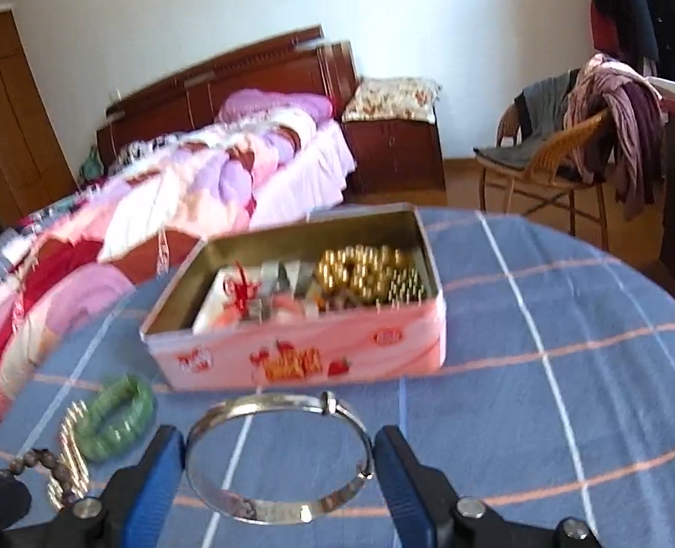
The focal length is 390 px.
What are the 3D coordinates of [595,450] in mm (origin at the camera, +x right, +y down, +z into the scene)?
(134, 79, 146)

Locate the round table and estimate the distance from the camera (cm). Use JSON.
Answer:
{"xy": [568, 472], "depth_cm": 14.2}

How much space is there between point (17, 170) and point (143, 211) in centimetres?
276.4

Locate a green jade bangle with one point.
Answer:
(116, 416)

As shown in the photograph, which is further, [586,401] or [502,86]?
[502,86]

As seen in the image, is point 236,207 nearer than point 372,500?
No

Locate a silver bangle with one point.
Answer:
(279, 459)

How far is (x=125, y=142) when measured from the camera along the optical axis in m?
2.486

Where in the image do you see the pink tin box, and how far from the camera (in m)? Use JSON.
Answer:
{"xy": [303, 340], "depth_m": 0.217}

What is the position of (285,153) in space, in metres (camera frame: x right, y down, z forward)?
(-0.186, -0.466, 1.416)

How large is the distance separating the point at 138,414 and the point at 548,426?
0.813 ft

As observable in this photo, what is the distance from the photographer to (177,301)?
28.4cm

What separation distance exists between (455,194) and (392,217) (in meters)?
1.866

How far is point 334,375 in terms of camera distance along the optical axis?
0.227 metres

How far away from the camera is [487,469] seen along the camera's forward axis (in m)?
0.157

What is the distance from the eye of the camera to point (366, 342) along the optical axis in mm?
215

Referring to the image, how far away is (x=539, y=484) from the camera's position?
5.59 inches

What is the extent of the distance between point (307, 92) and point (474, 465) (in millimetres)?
2280

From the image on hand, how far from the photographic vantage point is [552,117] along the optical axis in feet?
3.805

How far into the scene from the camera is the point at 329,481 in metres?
0.168

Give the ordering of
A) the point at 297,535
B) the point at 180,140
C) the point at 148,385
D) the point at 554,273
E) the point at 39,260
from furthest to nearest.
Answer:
the point at 180,140 → the point at 39,260 → the point at 554,273 → the point at 148,385 → the point at 297,535
